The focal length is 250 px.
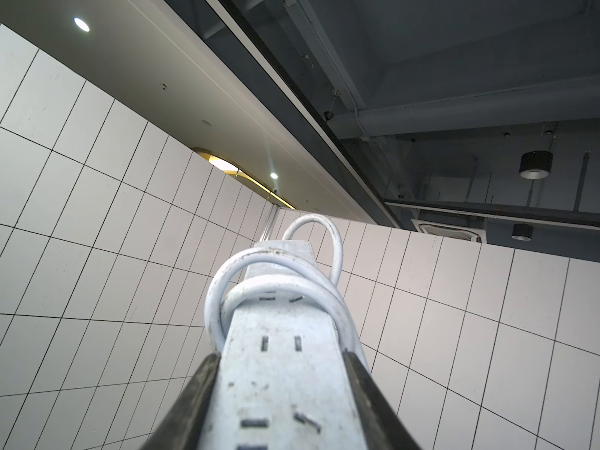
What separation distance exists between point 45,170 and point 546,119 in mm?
2591

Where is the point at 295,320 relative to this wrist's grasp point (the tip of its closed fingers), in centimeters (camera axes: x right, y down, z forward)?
(0.5, -1.7, 0.1)

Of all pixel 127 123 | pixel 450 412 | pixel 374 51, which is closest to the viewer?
pixel 450 412

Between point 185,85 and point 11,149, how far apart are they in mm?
2421

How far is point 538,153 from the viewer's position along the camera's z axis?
78.22 inches

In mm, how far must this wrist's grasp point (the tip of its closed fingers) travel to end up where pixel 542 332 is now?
634

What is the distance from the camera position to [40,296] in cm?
52.2

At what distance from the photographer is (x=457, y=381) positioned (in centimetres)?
56.0

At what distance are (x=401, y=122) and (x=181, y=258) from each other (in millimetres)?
2328

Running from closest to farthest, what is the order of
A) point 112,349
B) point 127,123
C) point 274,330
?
point 274,330 → point 127,123 → point 112,349

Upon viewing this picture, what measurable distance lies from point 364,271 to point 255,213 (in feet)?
1.513

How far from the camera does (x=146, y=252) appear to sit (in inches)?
26.98

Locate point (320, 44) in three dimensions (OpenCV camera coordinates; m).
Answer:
(0.155, -1.370, 2.064)

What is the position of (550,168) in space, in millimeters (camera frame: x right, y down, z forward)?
(1742, -368, 1916)

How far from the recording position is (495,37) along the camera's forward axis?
2.036 meters

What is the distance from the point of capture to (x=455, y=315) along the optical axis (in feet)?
1.977

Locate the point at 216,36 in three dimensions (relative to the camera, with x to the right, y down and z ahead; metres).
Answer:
(-0.694, -1.448, 2.017)

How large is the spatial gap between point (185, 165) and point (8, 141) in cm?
36.6

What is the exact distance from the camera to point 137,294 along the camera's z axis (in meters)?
0.685

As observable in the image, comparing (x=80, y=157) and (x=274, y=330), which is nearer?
(x=274, y=330)

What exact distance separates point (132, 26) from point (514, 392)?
2.926m

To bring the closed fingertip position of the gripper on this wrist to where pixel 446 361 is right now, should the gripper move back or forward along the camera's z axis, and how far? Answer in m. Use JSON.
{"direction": "forward", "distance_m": 0.487}

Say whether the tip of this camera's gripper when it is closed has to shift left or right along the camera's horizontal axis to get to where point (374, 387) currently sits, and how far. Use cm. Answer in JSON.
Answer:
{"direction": "right", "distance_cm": 2.8}

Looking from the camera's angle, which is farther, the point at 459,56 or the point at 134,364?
the point at 459,56

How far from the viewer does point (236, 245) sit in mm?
936

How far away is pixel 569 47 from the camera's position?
5.656 feet

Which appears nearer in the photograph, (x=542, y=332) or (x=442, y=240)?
(x=542, y=332)
